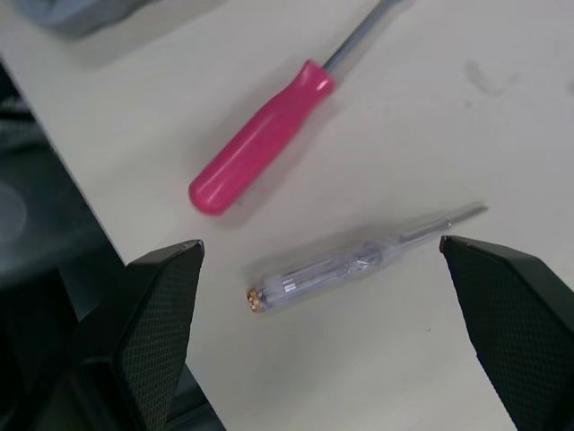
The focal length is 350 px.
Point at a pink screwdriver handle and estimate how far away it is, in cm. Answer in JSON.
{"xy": [275, 123], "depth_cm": 16.8}
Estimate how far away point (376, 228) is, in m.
0.186
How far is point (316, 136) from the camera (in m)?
0.185
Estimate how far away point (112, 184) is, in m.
0.188
